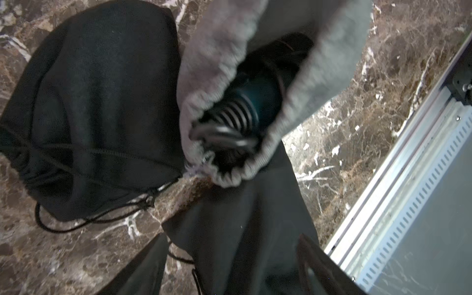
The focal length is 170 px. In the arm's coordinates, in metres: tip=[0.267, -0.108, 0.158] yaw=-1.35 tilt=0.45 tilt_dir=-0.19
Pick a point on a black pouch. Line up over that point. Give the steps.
Black pouch: at (102, 102)
Going straight down, the gripper lands at: (211, 178)
Error right in the picture ≈ -0.097 m
Error up in the picture ≈ 0.083 m
Picture right, in the arm's axes = (cos(yaw), sin(yaw)) = (cos(-1.35), sin(-1.35)) = (0.219, -0.976)
Picture up, in the arm's axes = (-sin(yaw), cos(yaw)) = (0.976, 0.219)
Move = error right × picture right + error up × picture up = -0.097 × (0.219, -0.976) + 0.083 × (0.976, 0.219) = (0.060, 0.113) m
New position = tip + move = (0.267, -0.108) + (0.060, 0.113) = (0.327, 0.005) m
Length of the move = √(0.060² + 0.113²) = 0.128 m
Lined up already (within 0.02 m)? 0.128 ≥ 0.02, so no
